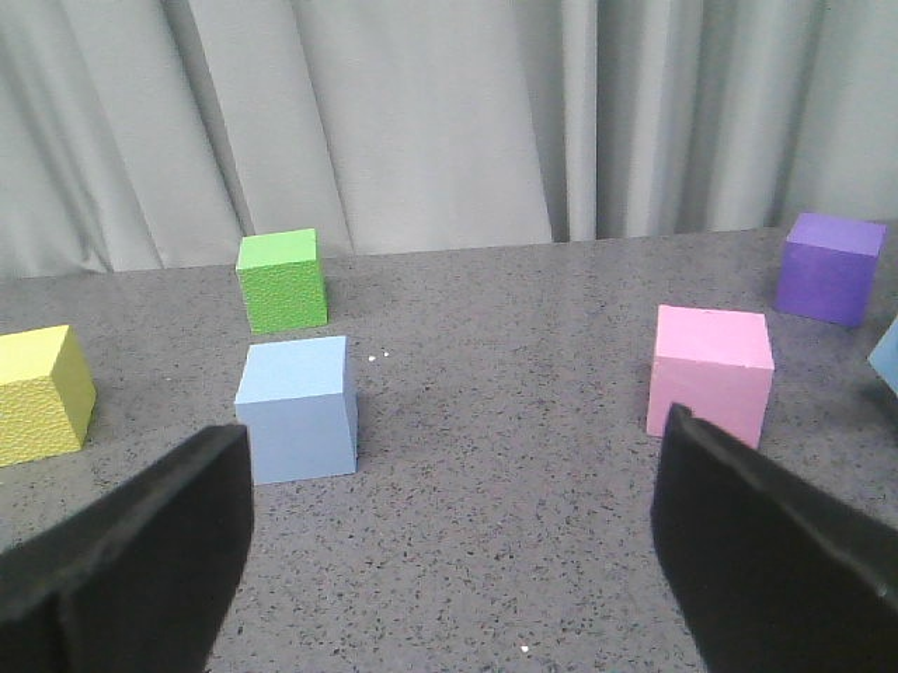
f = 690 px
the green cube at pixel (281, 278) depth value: 54 cm
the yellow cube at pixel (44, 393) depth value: 42 cm
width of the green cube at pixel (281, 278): 6 cm
